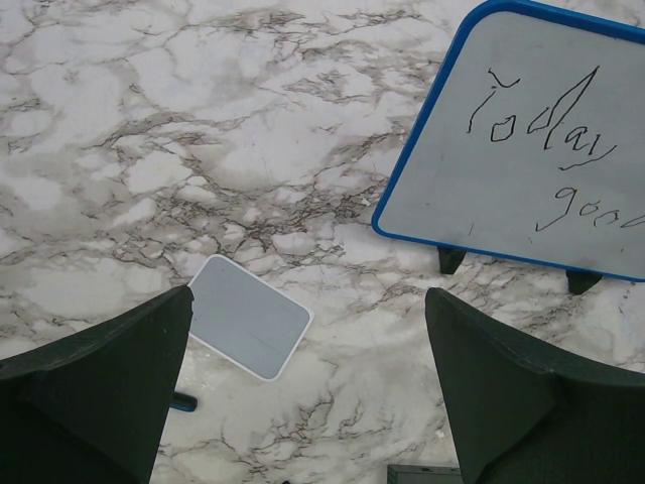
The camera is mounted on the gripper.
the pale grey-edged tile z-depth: 32.7 cm
